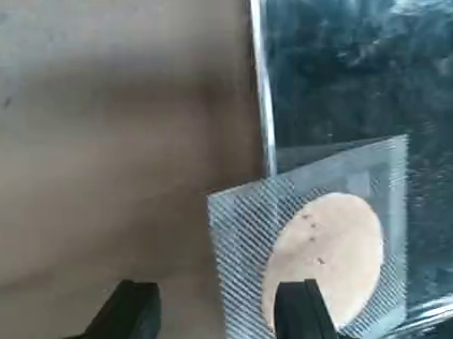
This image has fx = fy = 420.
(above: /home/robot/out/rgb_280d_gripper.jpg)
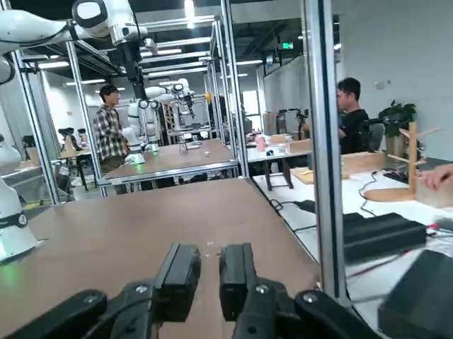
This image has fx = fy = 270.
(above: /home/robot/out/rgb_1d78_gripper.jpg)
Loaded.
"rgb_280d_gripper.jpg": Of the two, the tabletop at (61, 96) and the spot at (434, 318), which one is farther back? Between the spot at (434, 318) and the tabletop at (61, 96), the one that lies farther from the camera is the spot at (434, 318).
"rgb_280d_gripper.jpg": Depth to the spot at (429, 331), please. The distance from the camera to the spot at (429, 331) is 26.3 cm.
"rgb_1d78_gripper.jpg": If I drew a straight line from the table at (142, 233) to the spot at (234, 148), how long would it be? Between the table at (142, 233) and the spot at (234, 148), the distance is 169.1 cm.
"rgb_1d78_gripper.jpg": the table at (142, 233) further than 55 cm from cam yes
